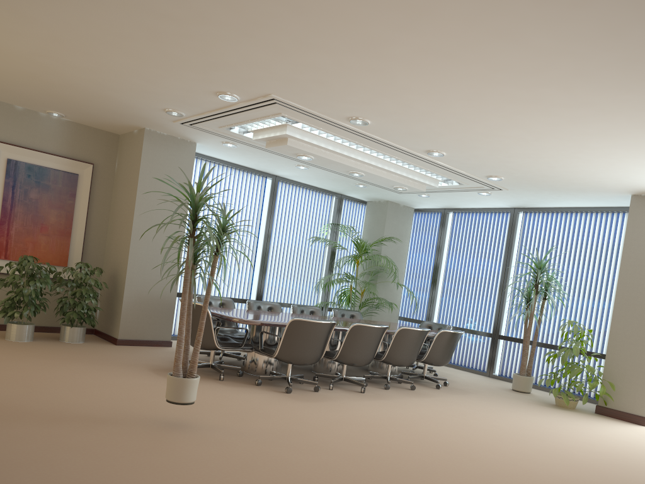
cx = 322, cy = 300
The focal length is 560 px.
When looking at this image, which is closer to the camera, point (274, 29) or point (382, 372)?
point (274, 29)

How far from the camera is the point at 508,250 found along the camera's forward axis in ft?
32.3

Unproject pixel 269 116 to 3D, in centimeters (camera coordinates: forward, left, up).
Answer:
(625, 60, 207)

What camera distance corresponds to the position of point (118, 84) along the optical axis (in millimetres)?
5852

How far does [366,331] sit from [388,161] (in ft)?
8.29

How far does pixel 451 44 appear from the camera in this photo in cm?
386

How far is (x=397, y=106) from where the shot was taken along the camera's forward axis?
17.5 feet

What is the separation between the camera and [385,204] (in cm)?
1101

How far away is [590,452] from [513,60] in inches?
146

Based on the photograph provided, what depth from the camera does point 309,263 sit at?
10.9 m

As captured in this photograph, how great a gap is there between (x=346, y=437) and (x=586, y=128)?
361cm

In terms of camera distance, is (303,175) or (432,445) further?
(303,175)

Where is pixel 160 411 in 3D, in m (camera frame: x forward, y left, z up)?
(4.71, 1.38, -0.94)

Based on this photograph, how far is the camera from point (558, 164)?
259 inches

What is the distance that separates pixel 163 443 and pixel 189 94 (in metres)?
3.75

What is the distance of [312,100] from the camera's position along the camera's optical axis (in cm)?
549

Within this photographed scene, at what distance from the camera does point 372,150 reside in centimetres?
734

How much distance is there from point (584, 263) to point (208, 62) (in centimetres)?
682

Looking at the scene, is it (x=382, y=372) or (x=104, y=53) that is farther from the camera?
(x=382, y=372)

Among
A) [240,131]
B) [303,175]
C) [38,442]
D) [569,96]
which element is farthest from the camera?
[303,175]

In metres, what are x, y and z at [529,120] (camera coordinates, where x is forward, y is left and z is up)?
(5.18, -1.93, 1.69)

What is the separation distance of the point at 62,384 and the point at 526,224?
25.8ft

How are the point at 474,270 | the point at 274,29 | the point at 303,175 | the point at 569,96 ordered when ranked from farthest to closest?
the point at 474,270, the point at 303,175, the point at 569,96, the point at 274,29
